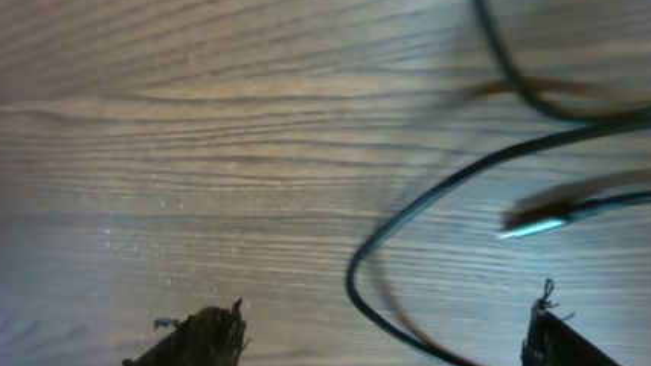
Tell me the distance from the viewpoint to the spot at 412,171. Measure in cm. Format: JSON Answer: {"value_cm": 22.1}
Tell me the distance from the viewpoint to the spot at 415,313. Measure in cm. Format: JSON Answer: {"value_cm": 25.8}
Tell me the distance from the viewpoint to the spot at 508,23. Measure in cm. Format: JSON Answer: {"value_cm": 17.6}
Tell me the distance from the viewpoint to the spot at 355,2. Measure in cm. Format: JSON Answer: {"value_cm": 19.7}
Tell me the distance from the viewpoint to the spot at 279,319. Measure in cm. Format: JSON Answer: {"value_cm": 30.0}
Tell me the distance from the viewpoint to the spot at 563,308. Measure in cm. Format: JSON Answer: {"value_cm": 22.2}
